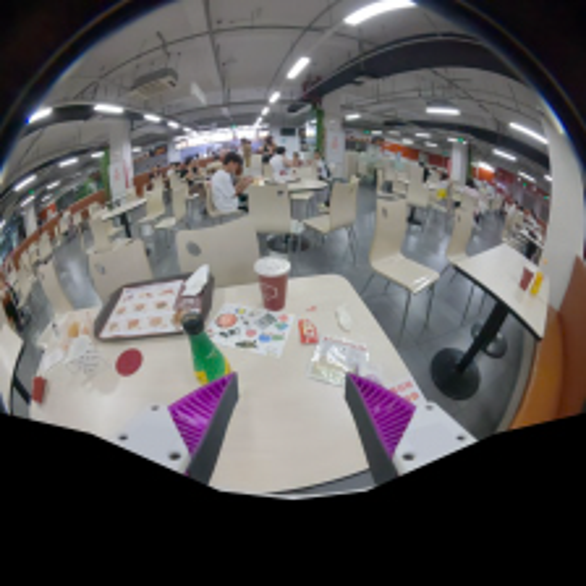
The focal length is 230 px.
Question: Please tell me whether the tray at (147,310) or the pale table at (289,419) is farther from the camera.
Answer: The tray

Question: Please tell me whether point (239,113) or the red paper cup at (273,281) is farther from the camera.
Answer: Point (239,113)

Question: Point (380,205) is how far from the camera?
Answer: Approximately 126.8 cm

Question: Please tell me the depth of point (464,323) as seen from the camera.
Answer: Approximately 162.4 cm

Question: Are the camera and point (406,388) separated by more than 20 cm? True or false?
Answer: True

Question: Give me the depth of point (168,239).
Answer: Approximately 336.2 cm

